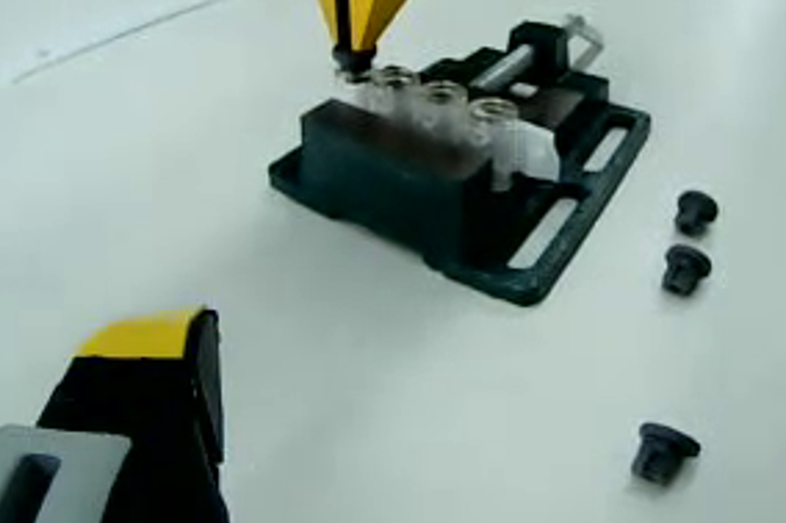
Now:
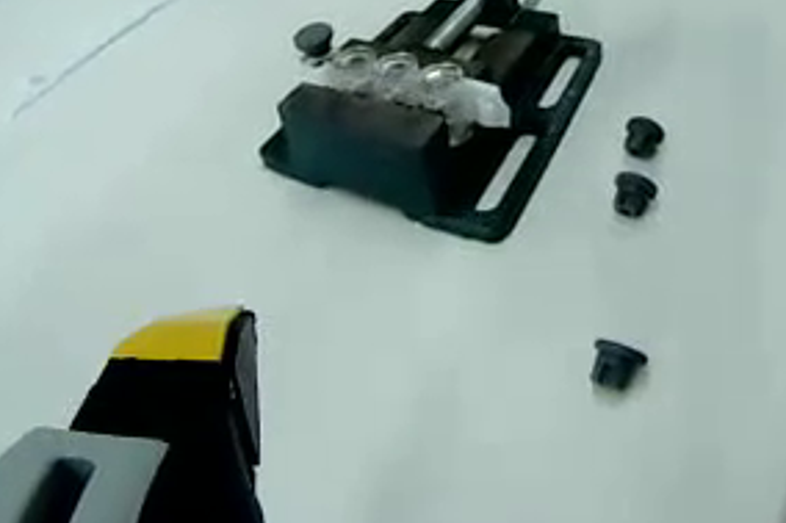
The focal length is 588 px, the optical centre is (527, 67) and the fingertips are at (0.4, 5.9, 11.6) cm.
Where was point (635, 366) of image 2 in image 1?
[684, 457]
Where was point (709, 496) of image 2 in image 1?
out of view
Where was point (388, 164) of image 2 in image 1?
[419, 198]
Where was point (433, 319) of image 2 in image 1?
[454, 379]
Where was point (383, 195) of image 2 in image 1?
[403, 235]
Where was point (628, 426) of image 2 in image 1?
[672, 520]
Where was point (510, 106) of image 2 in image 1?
[560, 158]
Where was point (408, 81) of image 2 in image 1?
[452, 112]
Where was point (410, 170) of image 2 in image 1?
[443, 208]
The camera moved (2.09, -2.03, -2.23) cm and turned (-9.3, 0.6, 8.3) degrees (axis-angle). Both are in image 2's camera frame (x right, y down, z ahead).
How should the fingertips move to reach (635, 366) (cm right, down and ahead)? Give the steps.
Match in image 1: (684, 457)
Lens distortion: too large to triangulate
Depth by eye ~ 17.2 cm
Right of the camera ~ 3.5 cm
Down from the camera ~ 9.8 cm
Offset = (right, down, depth) - fingertips = (3.5, 9.8, 17.2) - (0.4, 5.9, 11.6) = (3.1, 3.9, 5.6) cm
Would closing now pinch that exact spot? no
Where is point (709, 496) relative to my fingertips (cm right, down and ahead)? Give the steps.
Match in image 1: out of view, so can't triangulate
Depth by eye ~ 13.6 cm
Right of the camera ~ 5.5 cm
Down from the camera ~ 13.0 cm
Offset = (right, down, depth) - fingertips = (5.5, 13.0, 13.6) - (0.4, 5.9, 11.6) = (5.1, 7.1, 2.0) cm
Would closing now pinch that exact spot? no
